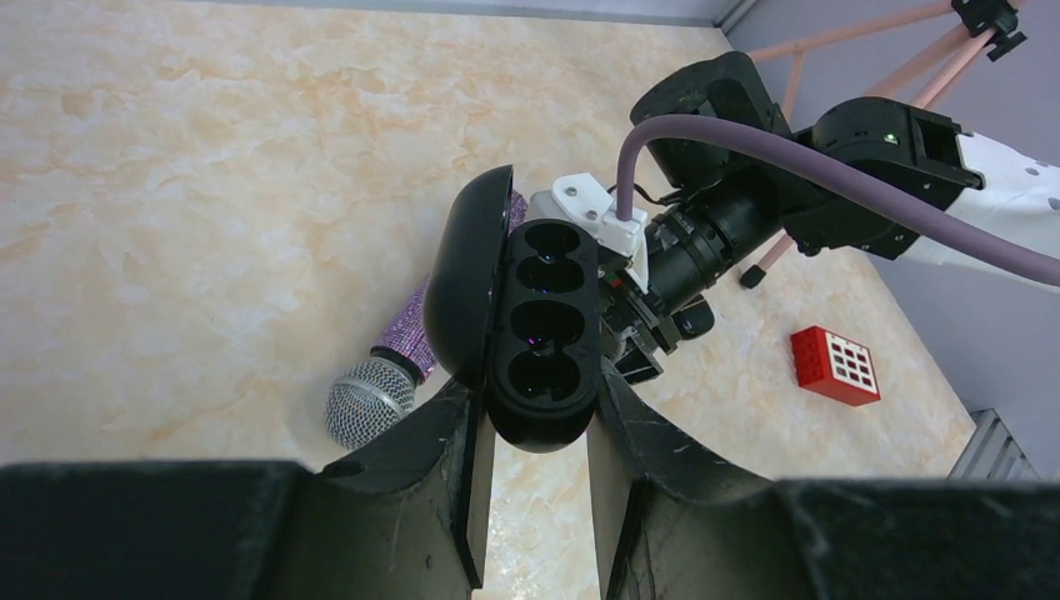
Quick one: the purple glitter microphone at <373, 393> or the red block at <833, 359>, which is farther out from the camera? The red block
